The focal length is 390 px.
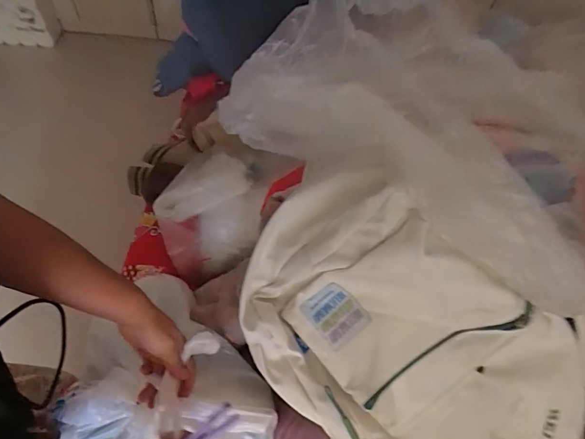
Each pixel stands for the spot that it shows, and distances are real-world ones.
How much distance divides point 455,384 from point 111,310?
38.7 centimetres

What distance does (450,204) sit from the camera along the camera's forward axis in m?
0.329

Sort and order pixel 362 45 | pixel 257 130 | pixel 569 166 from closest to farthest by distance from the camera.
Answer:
pixel 362 45
pixel 257 130
pixel 569 166

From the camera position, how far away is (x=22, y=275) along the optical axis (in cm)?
37.8

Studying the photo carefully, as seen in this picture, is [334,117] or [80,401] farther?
[80,401]

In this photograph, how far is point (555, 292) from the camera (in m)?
0.339

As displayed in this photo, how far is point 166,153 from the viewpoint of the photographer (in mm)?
858

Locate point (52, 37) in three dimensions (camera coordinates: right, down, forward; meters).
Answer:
(-1.392, -1.057, 2.115)

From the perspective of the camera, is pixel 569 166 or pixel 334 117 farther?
pixel 569 166

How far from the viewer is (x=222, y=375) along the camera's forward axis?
554 millimetres

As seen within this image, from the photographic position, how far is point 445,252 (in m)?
0.365

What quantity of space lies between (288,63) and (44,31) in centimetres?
245.6

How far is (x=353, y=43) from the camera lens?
33.1 cm

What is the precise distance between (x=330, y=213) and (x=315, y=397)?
206mm

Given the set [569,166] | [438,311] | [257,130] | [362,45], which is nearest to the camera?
[362,45]

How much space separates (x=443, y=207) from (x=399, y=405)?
0.723 ft

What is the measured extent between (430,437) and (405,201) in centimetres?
24.8

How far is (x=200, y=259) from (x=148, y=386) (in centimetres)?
26.7

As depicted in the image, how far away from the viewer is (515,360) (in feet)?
1.372

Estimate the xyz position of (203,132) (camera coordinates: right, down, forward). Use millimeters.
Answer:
(-200, -193, 847)

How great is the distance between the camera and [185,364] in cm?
48.5

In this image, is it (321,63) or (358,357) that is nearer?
(321,63)

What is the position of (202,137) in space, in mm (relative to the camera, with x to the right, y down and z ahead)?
(-204, -184, 855)
